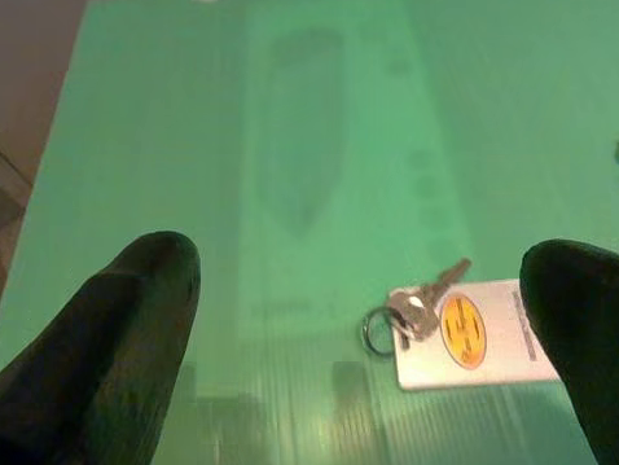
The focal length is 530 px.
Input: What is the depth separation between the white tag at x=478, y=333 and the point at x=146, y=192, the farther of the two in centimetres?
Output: About 8.2 cm
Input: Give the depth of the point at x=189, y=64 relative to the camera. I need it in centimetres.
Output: About 39.5 cm
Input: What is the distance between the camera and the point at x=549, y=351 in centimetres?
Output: About 9.3 cm
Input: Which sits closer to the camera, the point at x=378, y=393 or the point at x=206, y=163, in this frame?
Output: The point at x=378, y=393
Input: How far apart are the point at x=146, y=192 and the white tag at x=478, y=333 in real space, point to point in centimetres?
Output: About 21.1 cm
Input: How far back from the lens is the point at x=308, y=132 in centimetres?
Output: About 34.0 cm
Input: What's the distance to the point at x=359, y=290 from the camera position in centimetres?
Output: About 27.2 cm
